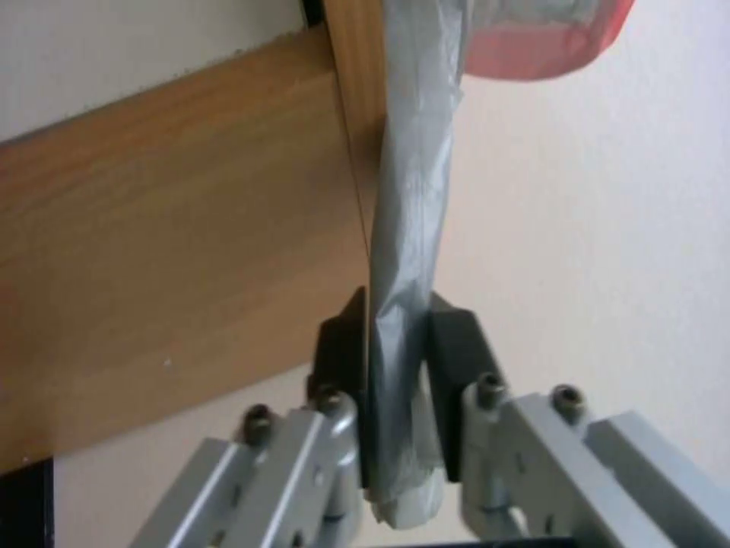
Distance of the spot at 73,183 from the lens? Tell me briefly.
Relative to the camera, the spot at 73,183 sits at a depth of 9.8 centimetres.
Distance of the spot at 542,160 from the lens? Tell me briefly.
Relative to the camera, the spot at 542,160 sits at a depth of 41.3 centimetres.
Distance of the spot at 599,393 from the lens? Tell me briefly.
Relative to the camera, the spot at 599,393 sits at a depth of 36.5 centimetres.
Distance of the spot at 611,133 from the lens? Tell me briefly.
Relative to the camera, the spot at 611,133 sits at a depth of 41.3 centimetres.
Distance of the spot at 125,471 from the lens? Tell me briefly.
Relative to the camera, the spot at 125,471 sits at a depth of 38.7 centimetres.
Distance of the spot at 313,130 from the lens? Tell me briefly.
Relative to the camera, the spot at 313,130 sits at a depth of 11.0 centimetres.
